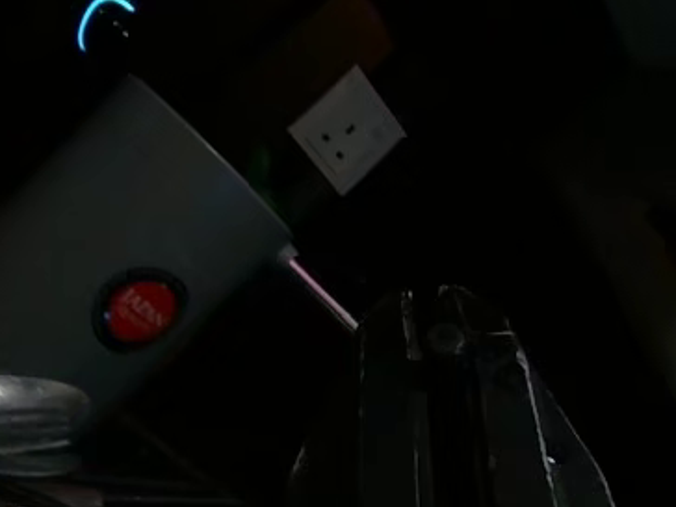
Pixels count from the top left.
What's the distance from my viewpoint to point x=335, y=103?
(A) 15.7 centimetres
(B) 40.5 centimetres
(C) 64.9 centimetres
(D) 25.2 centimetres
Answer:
C
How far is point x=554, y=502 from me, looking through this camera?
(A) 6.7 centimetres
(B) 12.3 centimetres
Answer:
A
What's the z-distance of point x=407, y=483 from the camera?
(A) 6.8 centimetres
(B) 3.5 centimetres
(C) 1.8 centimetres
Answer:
A
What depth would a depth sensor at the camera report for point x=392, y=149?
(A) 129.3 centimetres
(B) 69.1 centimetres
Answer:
B
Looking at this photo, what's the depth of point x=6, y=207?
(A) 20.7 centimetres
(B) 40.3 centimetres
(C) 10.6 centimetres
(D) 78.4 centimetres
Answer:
B
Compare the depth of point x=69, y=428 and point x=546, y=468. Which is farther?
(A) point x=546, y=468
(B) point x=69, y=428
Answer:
B
